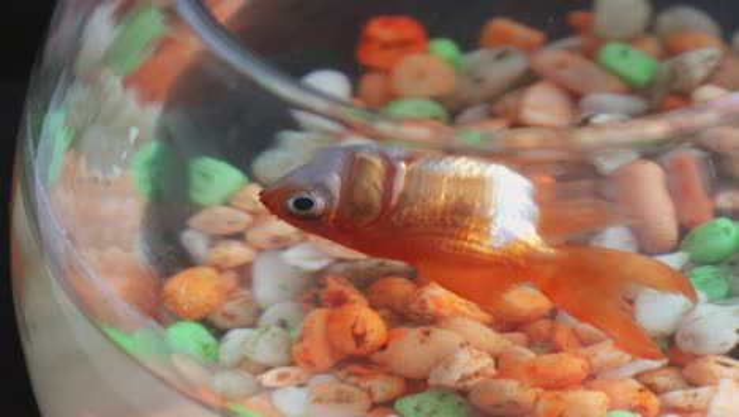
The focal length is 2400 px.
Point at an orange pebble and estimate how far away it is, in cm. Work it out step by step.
Position in the image: (575, 73)
Edges: (531, 57), (626, 90)
Apparent size = √((626 - 531)² + (90 - 57)²) = 101 px
True size ≈ 1.6 cm
Depth = focal length × true size / apparent size = 2400 × 1.6 / 101 = 38.0 cm
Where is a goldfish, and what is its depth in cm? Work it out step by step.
Position in the image: (474, 231)
Edges: (285, 174), (695, 300)
Apparent size = √((695 - 285)² + (300 - 174)²) = 429 px
True size ≈ 4.8 cm
Depth = focal length × true size / apparent size = 2400 × 4.8 / 429 = 26.9 cm
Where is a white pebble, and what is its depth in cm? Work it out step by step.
Position in the image: (613, 105)
Edges: (580, 103), (648, 105)
Apparent size = √((648 - 580)² + (105 - 103)²) = 68 px
True size ≈ 1.1 cm
Depth = focal length × true size / apparent size = 2400 × 1.1 / 68 = 38.8 cm
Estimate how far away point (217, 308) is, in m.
0.29
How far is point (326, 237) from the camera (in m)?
0.27
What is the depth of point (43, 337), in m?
0.29
